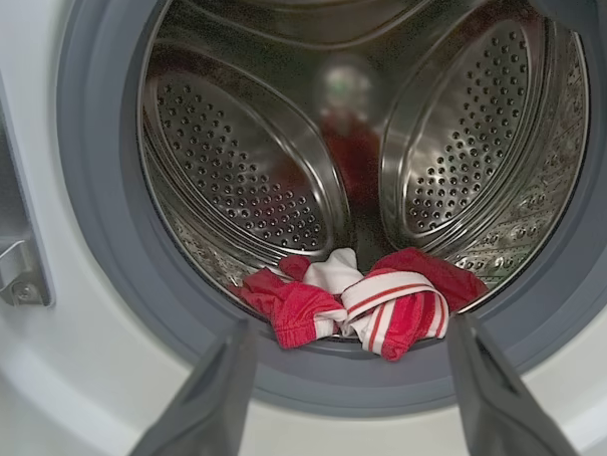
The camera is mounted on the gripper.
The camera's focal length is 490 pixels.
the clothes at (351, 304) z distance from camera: 15 in.
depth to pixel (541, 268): 14 in.
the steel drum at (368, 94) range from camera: 22 in.
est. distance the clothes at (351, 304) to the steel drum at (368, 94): 11 in.
